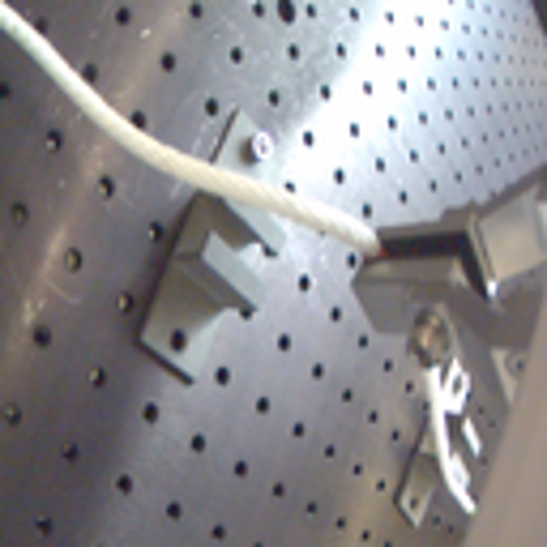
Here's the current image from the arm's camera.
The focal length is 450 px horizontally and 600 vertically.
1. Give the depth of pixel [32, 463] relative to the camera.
Approximately 144mm.
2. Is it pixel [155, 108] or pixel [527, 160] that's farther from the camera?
Pixel [527, 160].
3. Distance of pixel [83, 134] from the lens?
Approximately 156mm.
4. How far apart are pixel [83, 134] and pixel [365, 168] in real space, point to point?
Approximately 151mm.
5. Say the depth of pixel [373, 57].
Approximately 250mm.
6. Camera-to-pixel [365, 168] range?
Approximately 244mm.
